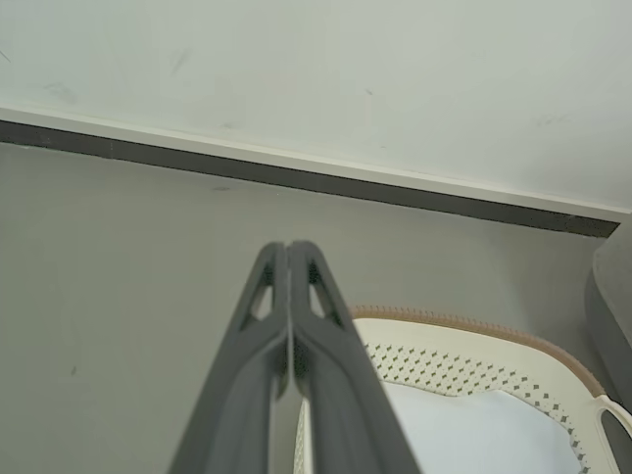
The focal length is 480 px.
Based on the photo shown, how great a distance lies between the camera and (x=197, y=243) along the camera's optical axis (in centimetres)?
68.7

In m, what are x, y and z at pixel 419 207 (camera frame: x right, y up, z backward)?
(0.184, 0.054, -0.864)

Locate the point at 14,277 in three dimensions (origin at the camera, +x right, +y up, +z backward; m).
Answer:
(-0.379, -0.052, -0.573)

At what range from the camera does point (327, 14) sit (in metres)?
0.627

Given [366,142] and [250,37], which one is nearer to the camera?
[250,37]

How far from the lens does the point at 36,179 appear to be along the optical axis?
696 millimetres

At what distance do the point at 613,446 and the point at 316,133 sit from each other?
53.8 centimetres

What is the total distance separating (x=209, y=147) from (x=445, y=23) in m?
0.388

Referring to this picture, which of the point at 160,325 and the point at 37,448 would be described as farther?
the point at 160,325

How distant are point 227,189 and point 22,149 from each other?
0.339 meters

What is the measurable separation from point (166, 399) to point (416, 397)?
27.7cm

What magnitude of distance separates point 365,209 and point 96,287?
1.483 feet

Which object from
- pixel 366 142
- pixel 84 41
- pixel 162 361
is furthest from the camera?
pixel 366 142

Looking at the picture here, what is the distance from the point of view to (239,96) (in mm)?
705

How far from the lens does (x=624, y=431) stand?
44.7 cm

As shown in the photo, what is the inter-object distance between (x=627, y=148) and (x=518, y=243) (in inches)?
8.90

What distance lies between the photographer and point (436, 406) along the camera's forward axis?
54.5 centimetres

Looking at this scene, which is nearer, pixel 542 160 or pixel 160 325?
pixel 160 325

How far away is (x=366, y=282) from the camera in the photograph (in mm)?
716

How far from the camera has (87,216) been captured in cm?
66.9

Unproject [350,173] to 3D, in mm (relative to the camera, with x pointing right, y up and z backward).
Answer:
(57, 106, -799)

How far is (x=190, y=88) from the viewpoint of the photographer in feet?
2.271

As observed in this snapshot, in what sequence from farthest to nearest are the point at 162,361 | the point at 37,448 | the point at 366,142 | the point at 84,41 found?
the point at 366,142
the point at 84,41
the point at 162,361
the point at 37,448
